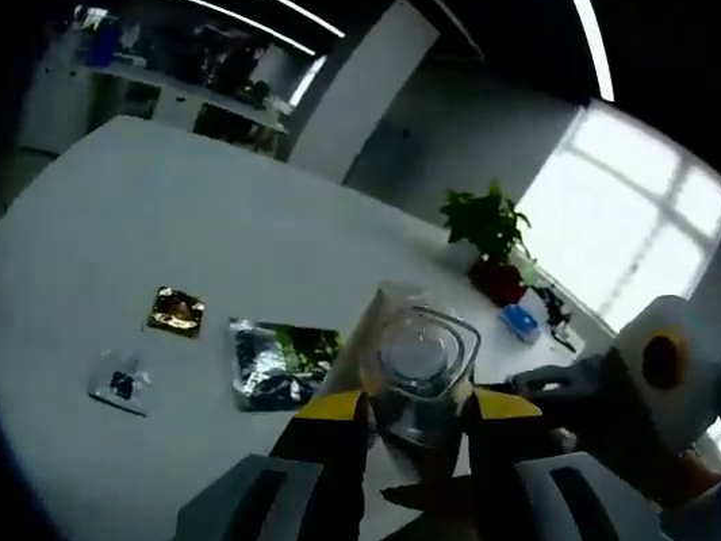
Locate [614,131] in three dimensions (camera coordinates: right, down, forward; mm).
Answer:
(2115, -1237, 1506)

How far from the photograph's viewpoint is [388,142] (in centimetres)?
324.5

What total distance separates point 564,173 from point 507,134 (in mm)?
691

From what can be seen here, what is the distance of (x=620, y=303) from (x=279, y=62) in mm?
5950

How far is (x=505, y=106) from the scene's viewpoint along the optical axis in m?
2.268

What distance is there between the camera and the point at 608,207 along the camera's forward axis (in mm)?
1599

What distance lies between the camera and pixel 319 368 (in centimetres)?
32.0

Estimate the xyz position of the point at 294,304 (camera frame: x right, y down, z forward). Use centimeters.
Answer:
(-9.5, 4.8, 39.9)

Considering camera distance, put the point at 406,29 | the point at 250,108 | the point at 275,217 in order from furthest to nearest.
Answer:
the point at 250,108, the point at 406,29, the point at 275,217

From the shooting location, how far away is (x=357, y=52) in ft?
6.682

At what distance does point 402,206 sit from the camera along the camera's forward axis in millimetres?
3052

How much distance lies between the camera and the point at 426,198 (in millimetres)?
2850

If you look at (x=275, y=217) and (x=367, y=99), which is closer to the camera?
(x=275, y=217)

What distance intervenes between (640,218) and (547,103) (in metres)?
1.400

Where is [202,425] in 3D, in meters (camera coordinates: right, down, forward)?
(-0.140, 0.127, 0.190)

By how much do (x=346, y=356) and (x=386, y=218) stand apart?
3.435 ft

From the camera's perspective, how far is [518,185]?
85.67 inches

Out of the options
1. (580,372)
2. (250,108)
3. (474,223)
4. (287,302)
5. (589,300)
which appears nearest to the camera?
(580,372)

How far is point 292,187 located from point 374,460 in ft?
2.662

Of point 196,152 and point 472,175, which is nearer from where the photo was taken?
point 196,152

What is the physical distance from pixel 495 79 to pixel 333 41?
3.367m

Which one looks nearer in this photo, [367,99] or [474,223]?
[474,223]

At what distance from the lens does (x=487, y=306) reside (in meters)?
0.874
